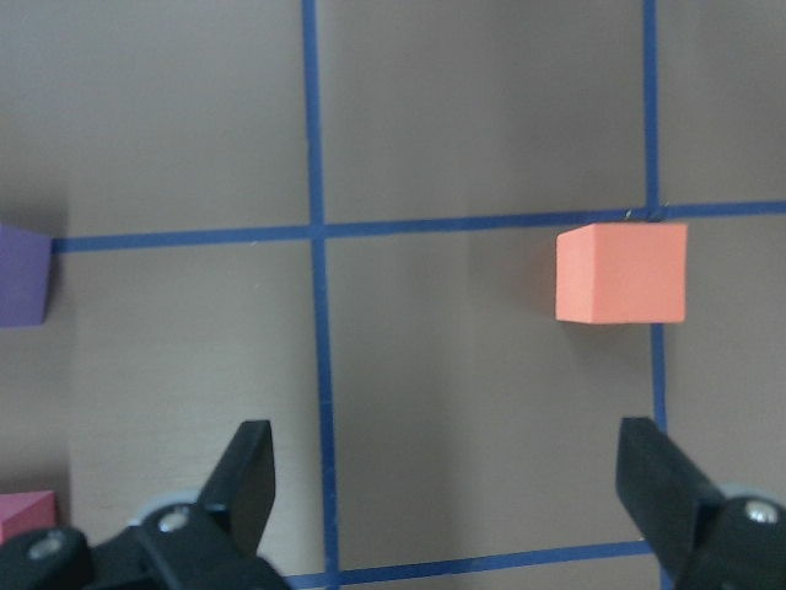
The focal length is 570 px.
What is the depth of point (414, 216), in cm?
40.4
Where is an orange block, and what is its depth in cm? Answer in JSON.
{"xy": [620, 271], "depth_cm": 35.3}
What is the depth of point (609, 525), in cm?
41.4
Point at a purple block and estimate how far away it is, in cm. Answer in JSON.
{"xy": [26, 251], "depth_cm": 35.4}
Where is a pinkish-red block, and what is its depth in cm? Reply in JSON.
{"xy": [28, 510], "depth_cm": 35.3}
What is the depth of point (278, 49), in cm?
39.7
